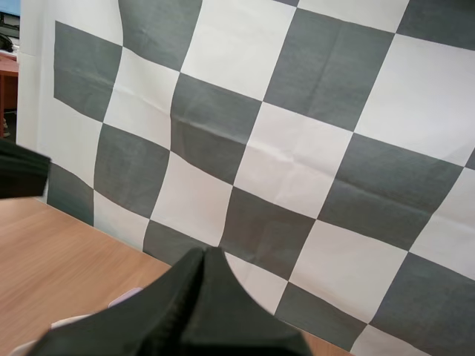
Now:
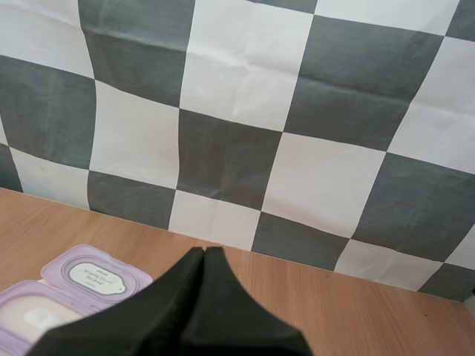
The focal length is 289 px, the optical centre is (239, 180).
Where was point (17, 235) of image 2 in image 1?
[87, 265]
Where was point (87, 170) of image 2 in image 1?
[148, 219]
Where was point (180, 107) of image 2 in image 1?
[234, 185]
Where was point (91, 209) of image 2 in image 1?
[144, 251]
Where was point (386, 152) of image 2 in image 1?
[408, 252]
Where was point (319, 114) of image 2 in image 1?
[349, 210]
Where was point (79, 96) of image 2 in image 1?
[155, 161]
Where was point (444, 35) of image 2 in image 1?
[464, 166]
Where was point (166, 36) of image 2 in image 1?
[233, 131]
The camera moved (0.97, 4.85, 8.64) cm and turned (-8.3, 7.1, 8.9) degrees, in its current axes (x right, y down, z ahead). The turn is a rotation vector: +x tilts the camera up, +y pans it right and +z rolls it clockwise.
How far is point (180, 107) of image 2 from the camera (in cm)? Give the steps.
Same point in image 1: (234, 185)
Lens distortion: small
With the camera's turn undone = (234, 185) rotated by (8.3, -7.1, -8.9) degrees = (195, 146)
Shift in y = 146 - 107 = 39 px
Pixels from centre = 146 - 180 = -34 px
Depth = (focal length * move down - pixels from centre * move ahead) / shift = (289 * 4.85 - (-34) * 8.64) / 39 = (1401.65 - (-293.76)) / 39 = 1695.41 / 39 = 43.5 cm
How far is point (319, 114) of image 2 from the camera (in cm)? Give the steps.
Same point in image 1: (349, 210)
Lens distortion: small
With the camera's turn undone = (349, 210) rotated by (8.3, -7.1, -8.9) degrees = (310, 154)
Shift in y = 154 - 114 = 40 px
Pixels from centre = 154 - 180 = -26 px
Depth = (focal length * move down - pixels from centre * move ahead) / shift = (289 * 4.85 - (-26) * 8.64) / 40 = (1401.65 - (-224.64)) / 40 = 1626.29 / 40 = 40.7 cm
